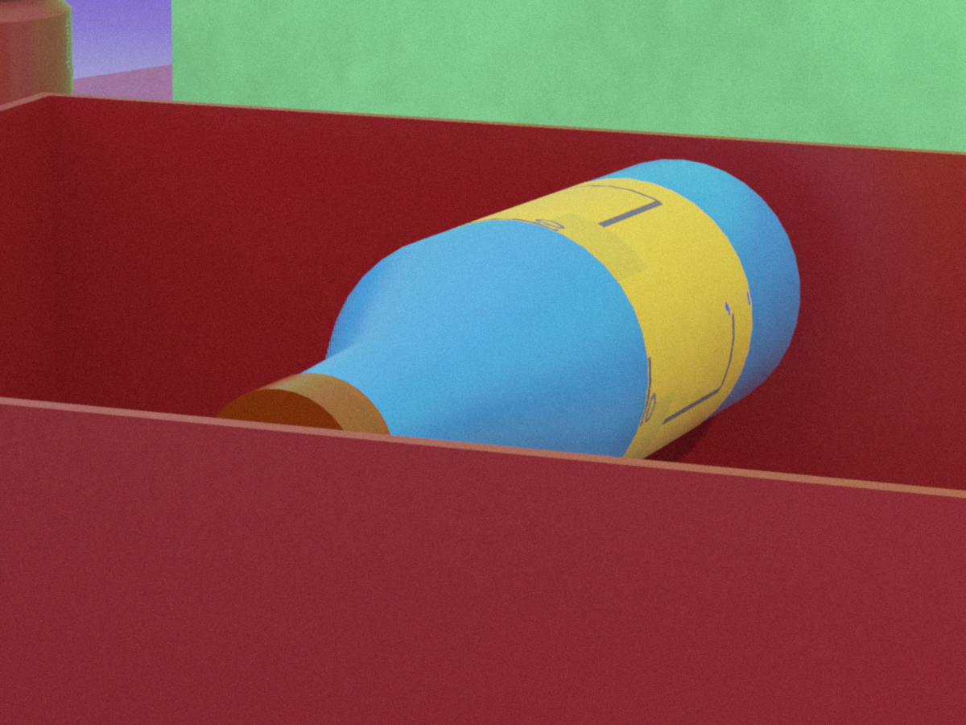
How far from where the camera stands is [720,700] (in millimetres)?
546

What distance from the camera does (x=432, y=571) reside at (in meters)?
0.558

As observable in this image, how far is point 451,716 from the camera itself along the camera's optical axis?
0.562 m

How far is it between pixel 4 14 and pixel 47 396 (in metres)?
0.119

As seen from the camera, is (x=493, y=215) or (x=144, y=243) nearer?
(x=493, y=215)

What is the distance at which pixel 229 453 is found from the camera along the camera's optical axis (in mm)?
566

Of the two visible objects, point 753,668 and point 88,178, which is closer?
point 753,668

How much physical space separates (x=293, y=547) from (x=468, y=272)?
0.126m

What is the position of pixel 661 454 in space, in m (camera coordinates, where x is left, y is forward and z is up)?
(-0.043, 0.860, -0.022)

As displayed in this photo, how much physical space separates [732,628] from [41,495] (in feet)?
0.386

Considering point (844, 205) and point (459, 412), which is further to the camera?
point (844, 205)

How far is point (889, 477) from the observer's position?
84.1 centimetres

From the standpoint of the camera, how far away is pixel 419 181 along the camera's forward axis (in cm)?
86.7

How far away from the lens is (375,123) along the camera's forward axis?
34.14 inches

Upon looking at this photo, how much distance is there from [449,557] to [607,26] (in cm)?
83.2

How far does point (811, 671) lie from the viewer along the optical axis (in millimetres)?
540

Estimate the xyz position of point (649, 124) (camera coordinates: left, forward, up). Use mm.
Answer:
(-64, 1366, 91)

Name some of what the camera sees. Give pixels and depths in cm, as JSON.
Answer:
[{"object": "bottle", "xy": [561, 321], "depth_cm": 68.0}]
